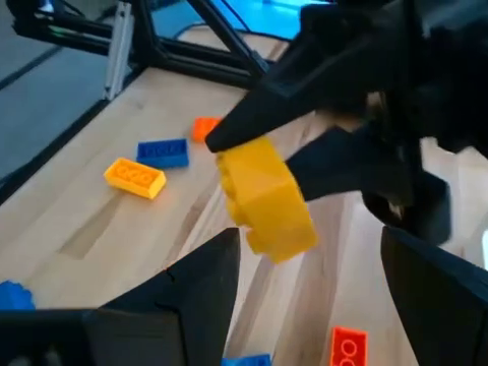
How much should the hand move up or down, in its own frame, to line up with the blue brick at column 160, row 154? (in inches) 2.3 down
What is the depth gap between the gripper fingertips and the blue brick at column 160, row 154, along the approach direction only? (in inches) 12.5
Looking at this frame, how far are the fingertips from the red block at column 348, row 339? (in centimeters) 24.2
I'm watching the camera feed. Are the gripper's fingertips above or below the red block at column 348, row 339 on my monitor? Above.
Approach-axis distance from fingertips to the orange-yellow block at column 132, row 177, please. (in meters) 0.283
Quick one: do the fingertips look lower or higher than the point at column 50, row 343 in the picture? Higher.
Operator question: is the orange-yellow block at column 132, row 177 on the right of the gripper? Nope.
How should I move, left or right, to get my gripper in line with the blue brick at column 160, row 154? left
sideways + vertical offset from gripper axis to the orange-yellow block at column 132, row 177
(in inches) 7.6 to the left, 3.0 down
